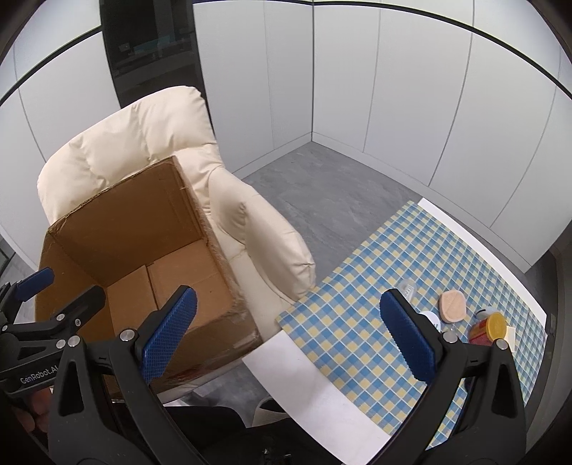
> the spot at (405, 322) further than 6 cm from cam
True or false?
True
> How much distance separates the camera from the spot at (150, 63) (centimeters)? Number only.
53.4
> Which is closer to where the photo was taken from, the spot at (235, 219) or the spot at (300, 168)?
spot at (235, 219)
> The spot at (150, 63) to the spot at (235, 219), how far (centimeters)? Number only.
73.3
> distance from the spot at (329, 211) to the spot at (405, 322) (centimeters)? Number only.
103.1
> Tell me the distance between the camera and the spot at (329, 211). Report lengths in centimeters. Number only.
108.8
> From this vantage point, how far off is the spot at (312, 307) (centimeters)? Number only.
32.7
